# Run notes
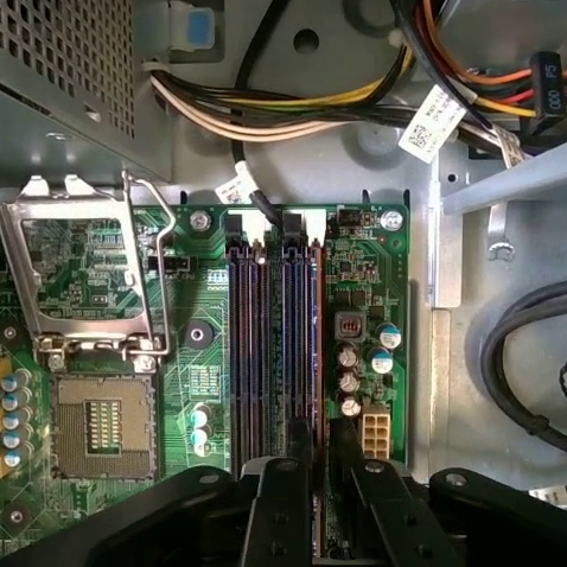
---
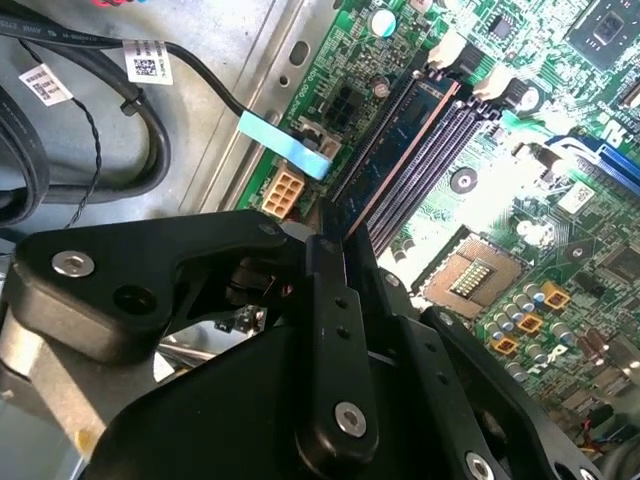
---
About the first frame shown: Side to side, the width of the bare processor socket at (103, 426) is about 39 mm.
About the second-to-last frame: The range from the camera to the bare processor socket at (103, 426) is 183 mm.
